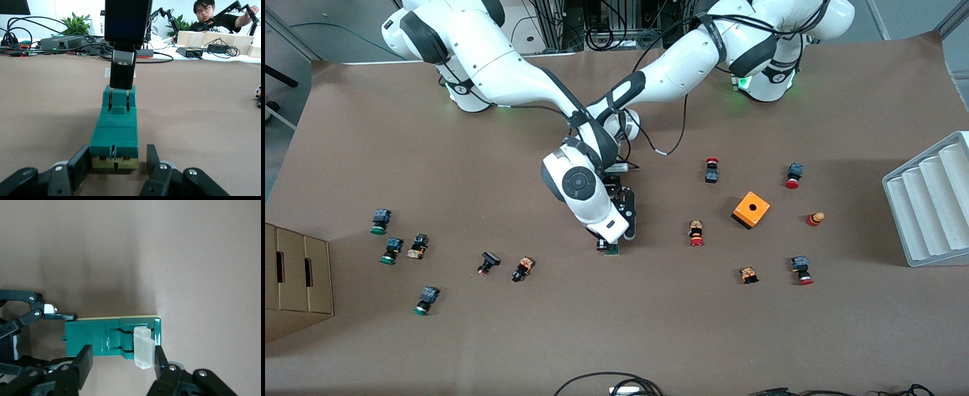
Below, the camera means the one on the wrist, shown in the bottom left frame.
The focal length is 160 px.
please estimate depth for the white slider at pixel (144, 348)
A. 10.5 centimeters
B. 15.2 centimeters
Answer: B
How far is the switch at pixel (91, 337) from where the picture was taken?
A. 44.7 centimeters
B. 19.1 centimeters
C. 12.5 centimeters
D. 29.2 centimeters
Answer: B
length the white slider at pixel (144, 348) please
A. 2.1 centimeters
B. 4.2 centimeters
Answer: B
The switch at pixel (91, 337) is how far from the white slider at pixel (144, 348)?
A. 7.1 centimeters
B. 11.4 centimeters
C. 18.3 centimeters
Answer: A
